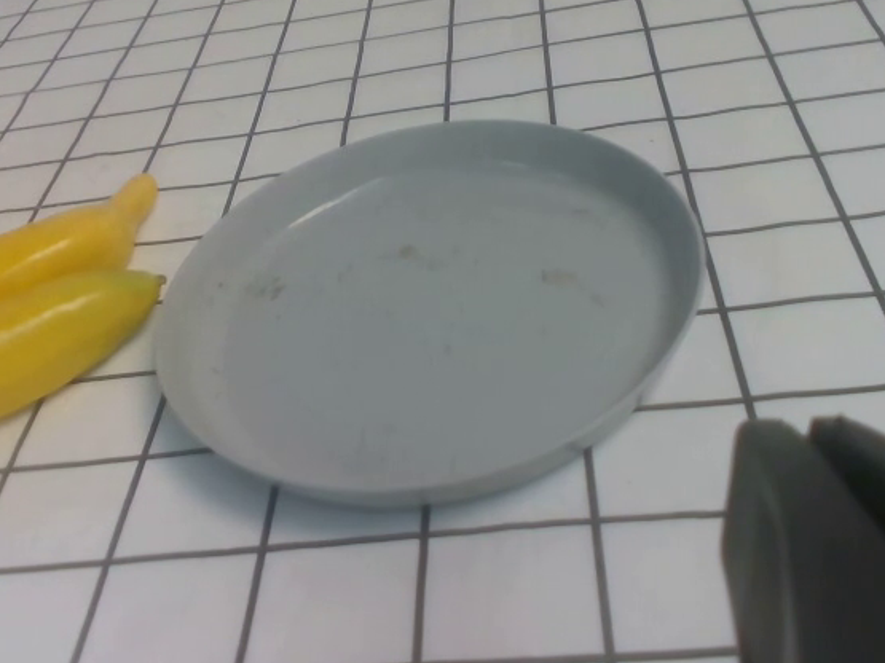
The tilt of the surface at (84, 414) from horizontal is 0 degrees.
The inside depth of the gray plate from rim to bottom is 1.5 centimeters.
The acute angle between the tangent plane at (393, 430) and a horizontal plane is 1 degree.
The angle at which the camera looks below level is 43 degrees.
